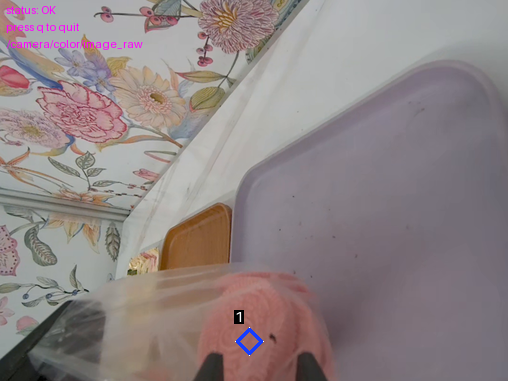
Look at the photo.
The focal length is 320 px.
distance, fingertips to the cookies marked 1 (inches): 0.4
